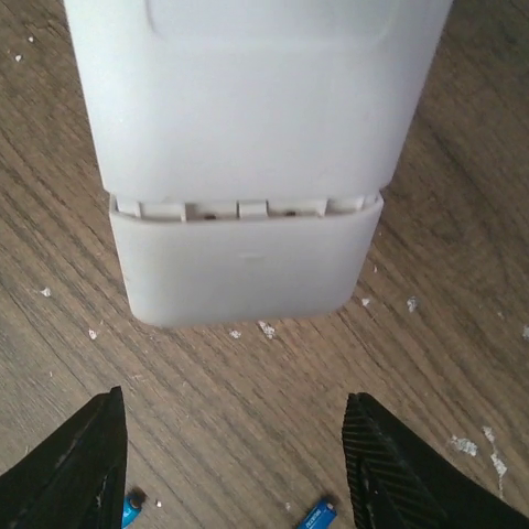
Is it false that the slim white plastic remote control is closer to the camera than the blue battery seen at [324, 513]?
no
Suppose a leash fixed at the camera lets a toy go as far as the blue battery seen at [324, 513] at most. Could the toy get to the slim white plastic remote control?
yes
